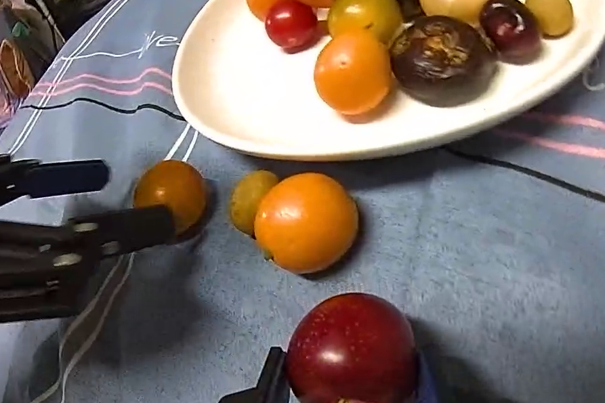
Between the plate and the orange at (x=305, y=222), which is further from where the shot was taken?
The plate, by depth.

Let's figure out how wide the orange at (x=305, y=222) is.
I'd say 0.037 metres.

